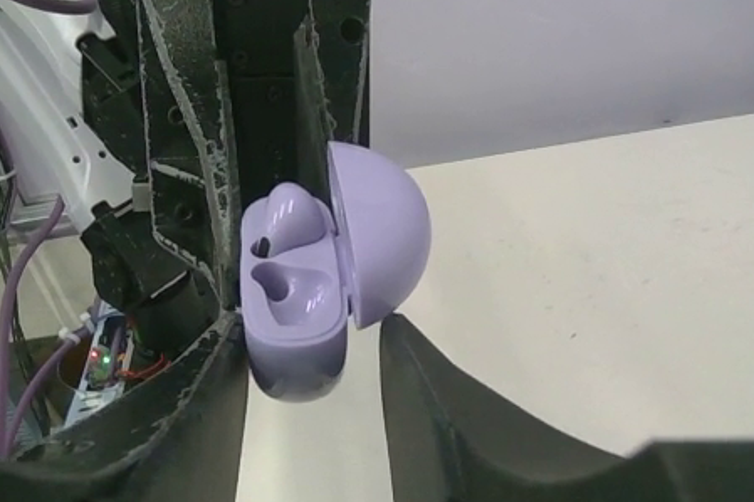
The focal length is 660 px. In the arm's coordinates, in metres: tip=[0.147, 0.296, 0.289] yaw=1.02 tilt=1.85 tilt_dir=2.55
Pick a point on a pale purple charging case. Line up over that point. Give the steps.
Pale purple charging case: pixel (316, 267)
Where the gripper would land: (315, 325)
Offset right in the image ≈ 0.004 m
Offset up in the image ≈ -0.010 m (measured in the arm's xy plane; from this camera angle, the point appears above the landing spot)
Image right, in the arm's axes = (cos(yaw), sin(yaw)) = (cos(1.02), sin(1.02)) = (0.523, 0.852)
Image up, in the arm's axes = (-sin(yaw), cos(yaw)) = (-0.852, 0.523)
Move = offset right × image right + offset up × image up = 0.004 × (0.523, 0.852) + (-0.010) × (-0.852, 0.523) = (0.011, -0.002) m
Target = tip + move = (0.147, 0.296) + (0.011, -0.002) = (0.158, 0.294) m
Distance to move = √(0.011² + (-0.002)²) = 0.011 m
Lined up to begin with (within 0.02 m)? 0.011 < 0.02, so yes
